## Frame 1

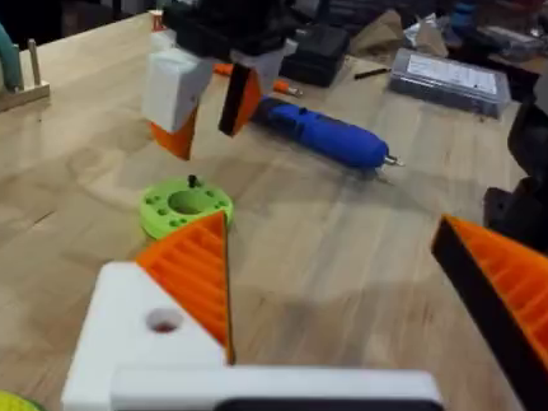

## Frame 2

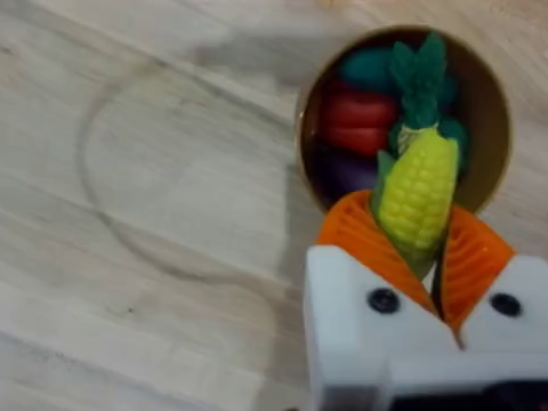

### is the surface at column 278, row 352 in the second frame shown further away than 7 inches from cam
Yes.

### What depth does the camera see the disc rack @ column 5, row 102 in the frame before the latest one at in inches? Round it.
About 21 inches.

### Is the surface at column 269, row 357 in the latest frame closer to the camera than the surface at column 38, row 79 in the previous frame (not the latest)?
Yes.

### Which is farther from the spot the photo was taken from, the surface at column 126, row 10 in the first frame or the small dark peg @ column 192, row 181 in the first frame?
The surface at column 126, row 10 in the first frame.

